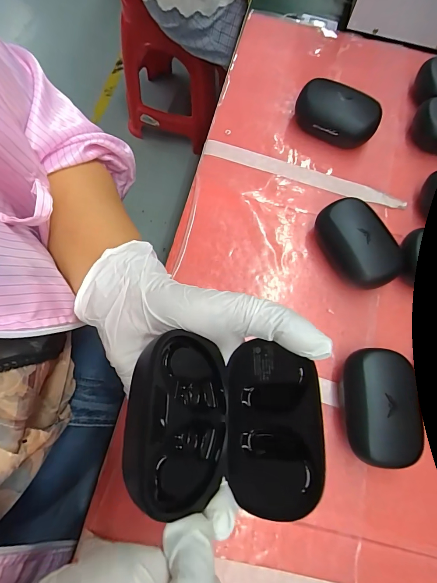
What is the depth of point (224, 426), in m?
0.144
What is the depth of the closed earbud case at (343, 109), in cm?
34.5
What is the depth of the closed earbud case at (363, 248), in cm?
30.1
